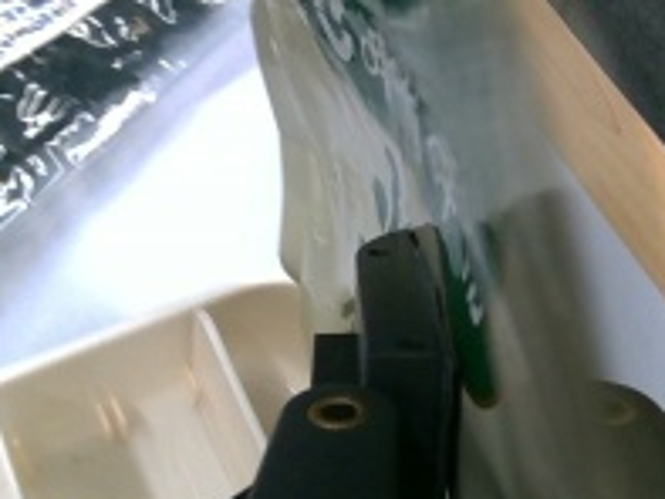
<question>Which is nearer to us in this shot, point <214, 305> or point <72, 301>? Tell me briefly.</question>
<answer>Of point <72, 301> and point <214, 305>, the one nearer the lens is point <214, 305>.</answer>
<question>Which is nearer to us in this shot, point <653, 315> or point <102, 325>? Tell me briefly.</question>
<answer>Of point <102, 325> and point <653, 315>, the one nearer the lens is point <102, 325>.</answer>
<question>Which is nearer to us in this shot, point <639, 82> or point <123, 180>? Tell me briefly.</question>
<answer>Of point <123, 180> and point <639, 82>, the one nearer the lens is point <123, 180>.</answer>
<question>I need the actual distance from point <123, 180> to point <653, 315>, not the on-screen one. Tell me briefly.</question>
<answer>The distance from point <123, 180> to point <653, 315> is 0.200 m.</answer>
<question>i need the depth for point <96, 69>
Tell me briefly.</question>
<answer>Point <96, 69> sits 0.242 m from the camera.</answer>
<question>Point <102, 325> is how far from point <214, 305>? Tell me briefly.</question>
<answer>Point <102, 325> lies at a distance from point <214, 305> of about 0.060 m.</answer>
